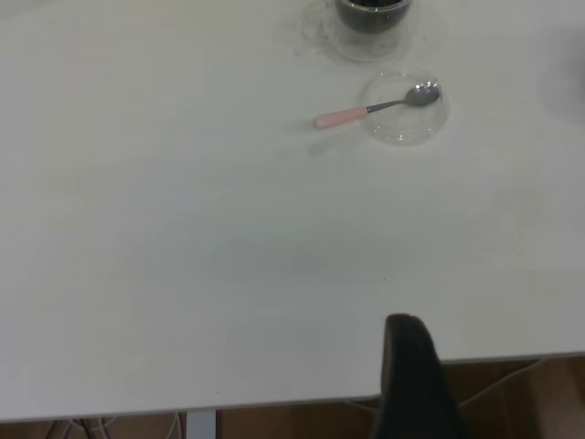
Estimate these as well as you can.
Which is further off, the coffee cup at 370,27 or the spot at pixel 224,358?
Looks like the coffee cup at 370,27.

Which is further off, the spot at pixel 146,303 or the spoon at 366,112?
Looks like the spoon at 366,112.

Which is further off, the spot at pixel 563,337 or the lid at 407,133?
Looks like the lid at 407,133.

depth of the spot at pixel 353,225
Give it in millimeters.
It's 506 mm away.

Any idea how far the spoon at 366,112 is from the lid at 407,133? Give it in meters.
Just about 0.046 m.

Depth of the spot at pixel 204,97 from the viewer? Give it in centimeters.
About 57.3 cm from the camera.

